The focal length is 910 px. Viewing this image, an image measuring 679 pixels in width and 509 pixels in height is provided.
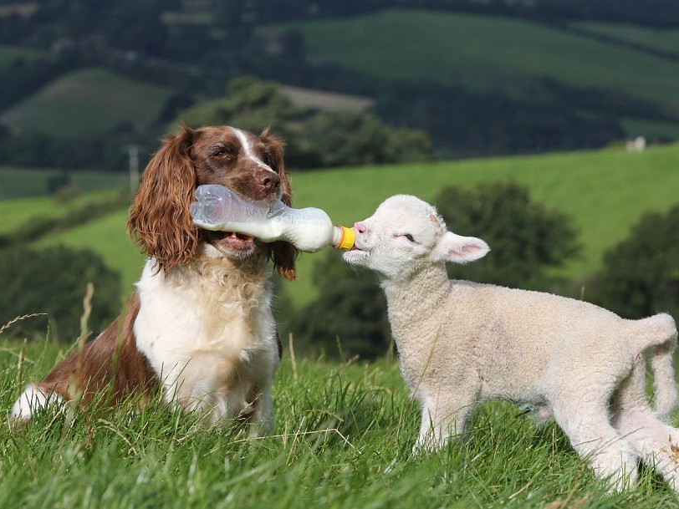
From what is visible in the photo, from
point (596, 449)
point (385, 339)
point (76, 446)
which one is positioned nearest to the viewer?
point (76, 446)

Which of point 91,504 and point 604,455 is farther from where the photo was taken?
point 604,455

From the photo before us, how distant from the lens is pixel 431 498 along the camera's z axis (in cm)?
336

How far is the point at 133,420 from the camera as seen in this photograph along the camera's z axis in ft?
13.3

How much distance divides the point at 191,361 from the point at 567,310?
1970 millimetres

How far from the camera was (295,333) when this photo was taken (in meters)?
60.3

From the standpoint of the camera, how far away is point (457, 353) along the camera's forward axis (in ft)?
14.9

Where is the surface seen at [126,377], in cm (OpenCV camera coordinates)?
(-114, 66, 491)

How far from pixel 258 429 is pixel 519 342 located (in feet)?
4.54

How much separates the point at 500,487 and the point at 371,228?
1.48 m

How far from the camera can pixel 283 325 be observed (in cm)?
551

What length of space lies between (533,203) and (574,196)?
22.1ft

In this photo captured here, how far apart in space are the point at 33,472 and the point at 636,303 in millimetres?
62960

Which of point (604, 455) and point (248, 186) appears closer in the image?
point (604, 455)

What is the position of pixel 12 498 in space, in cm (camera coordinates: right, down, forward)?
(-102, 76, 286)

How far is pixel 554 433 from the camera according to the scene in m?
4.45

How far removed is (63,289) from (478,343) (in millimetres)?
57682

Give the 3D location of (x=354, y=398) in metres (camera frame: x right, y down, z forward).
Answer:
(0.08, 0.78, 4.95)

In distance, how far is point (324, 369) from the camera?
7.22 metres

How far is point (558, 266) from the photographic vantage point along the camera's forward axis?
67.0m

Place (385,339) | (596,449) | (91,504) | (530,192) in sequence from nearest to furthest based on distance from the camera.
(91,504), (596,449), (385,339), (530,192)

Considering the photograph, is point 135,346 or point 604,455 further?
point 135,346

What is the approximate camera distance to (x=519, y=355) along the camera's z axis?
434cm
